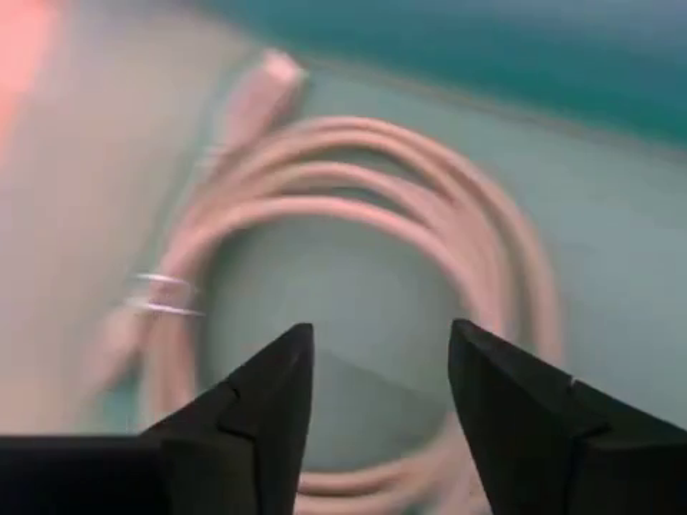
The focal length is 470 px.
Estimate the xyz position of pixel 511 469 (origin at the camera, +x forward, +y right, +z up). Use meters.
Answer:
(0.076, 0.028, -0.035)

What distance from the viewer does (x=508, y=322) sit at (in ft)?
0.472

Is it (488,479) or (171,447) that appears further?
(488,479)

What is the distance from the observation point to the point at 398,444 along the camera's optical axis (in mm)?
156

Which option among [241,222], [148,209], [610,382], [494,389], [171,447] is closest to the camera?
[171,447]

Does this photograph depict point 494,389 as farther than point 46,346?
No

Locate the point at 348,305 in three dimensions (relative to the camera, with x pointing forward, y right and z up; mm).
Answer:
(169, 2, -17)

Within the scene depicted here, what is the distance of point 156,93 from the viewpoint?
208 mm

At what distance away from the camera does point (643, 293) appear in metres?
0.146

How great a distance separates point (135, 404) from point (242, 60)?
0.490 ft

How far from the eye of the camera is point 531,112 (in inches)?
6.46

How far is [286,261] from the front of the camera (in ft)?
0.583

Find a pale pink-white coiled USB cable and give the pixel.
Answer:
(504,258)

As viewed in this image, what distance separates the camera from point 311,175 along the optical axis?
0.167 meters

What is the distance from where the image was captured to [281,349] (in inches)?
3.48

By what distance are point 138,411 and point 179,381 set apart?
0.114 feet

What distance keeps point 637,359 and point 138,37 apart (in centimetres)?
24.2

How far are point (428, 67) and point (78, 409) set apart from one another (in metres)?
0.197
